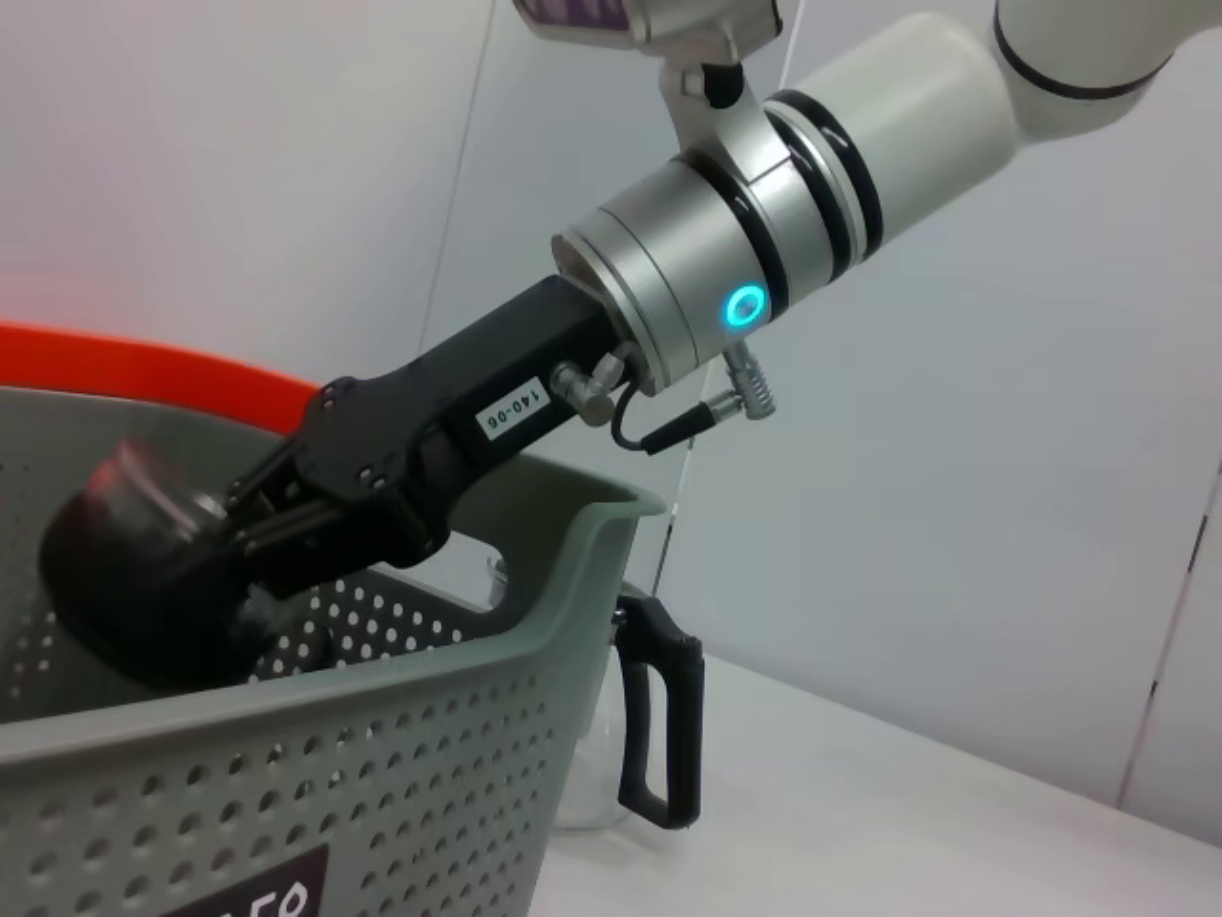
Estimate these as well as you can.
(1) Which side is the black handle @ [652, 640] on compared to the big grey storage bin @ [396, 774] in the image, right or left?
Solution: Right.
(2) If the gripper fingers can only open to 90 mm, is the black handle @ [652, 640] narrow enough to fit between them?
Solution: Yes.
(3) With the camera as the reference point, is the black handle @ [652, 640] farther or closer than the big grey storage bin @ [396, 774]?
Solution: Farther.
